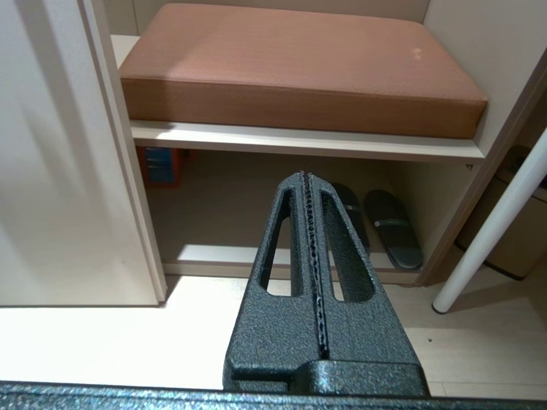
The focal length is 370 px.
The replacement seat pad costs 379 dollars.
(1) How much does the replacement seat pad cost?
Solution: 379 dollars
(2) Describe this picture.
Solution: A dark gripper points toward a low shelf unit with a reddish-brown cushion on top and a pair of dark slippers underneath.
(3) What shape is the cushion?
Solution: The cushion is a flat rectangular block.
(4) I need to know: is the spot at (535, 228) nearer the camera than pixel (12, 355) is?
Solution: No.
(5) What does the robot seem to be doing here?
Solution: It seems to be approaching the open space of a low cabinet with its gripper closed, though the exact task isn't clear.
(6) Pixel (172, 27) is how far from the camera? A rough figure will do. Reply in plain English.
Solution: Depth: 82 cm.
